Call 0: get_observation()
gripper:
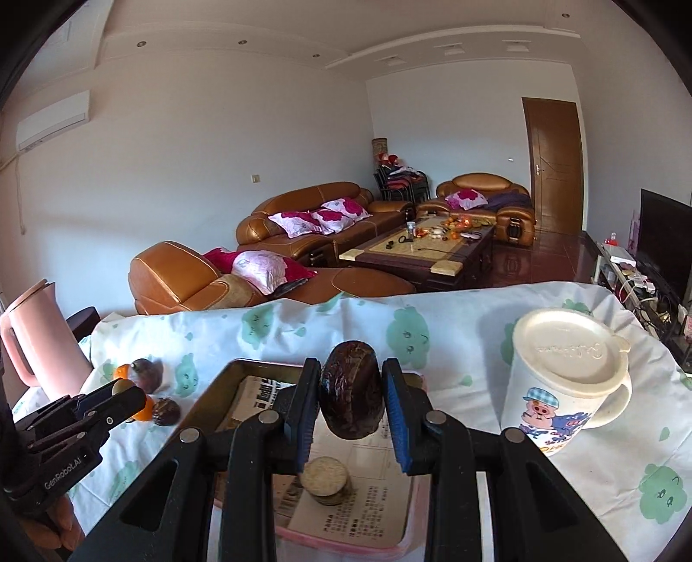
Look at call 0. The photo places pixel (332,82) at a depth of 3.11 m.
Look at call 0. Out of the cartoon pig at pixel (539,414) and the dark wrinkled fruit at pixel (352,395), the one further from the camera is the cartoon pig.
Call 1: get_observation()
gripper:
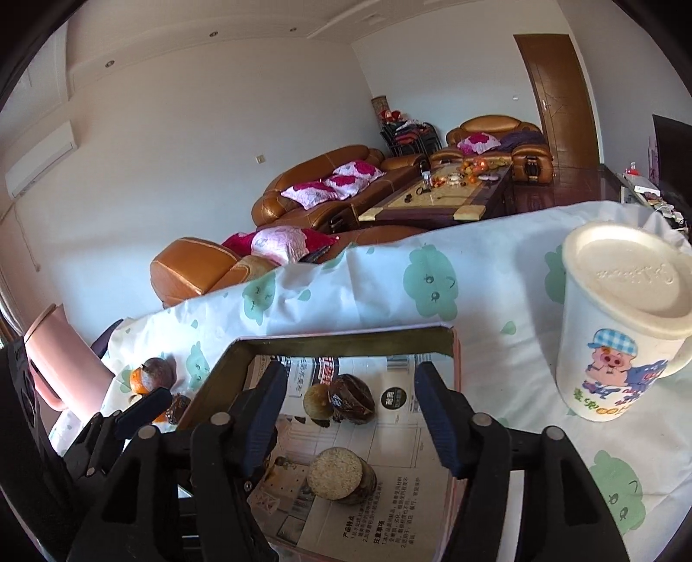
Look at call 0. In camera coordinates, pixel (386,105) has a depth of 3.71 m.
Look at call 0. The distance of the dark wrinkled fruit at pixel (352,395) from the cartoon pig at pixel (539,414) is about 0.14 m.
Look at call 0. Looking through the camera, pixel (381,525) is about 0.13 m away.
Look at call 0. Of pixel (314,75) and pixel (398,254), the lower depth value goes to pixel (398,254).
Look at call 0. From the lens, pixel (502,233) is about 2.72 m away.
